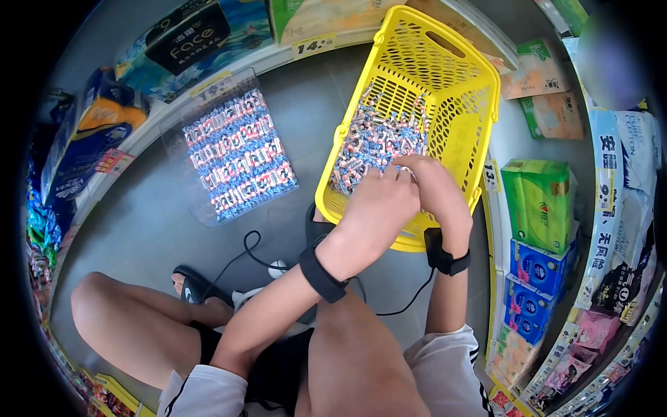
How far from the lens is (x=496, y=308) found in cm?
70.3

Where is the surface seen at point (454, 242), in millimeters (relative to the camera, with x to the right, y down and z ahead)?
(160, 38, 283)

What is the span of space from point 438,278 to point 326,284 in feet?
0.704

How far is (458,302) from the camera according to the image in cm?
30.8

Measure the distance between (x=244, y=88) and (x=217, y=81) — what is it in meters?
0.102

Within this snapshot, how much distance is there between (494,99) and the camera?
1.116 ft

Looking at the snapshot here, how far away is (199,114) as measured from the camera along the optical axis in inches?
15.72

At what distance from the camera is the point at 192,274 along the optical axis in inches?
19.57

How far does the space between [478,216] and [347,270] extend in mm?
703

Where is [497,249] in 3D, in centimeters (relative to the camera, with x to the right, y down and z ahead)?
(52.9, 11.5, 60.0)

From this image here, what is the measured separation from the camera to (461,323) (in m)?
0.311

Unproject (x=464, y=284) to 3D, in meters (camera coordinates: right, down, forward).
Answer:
(0.199, 0.113, 0.306)

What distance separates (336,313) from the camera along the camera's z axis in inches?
10.75

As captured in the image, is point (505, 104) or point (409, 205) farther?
point (505, 104)

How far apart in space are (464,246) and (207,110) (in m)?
0.623

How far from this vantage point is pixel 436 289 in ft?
1.087

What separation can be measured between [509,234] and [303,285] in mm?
708

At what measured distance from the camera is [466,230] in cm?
28.2

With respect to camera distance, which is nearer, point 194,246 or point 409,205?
point 409,205

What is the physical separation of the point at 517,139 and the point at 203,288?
1090mm
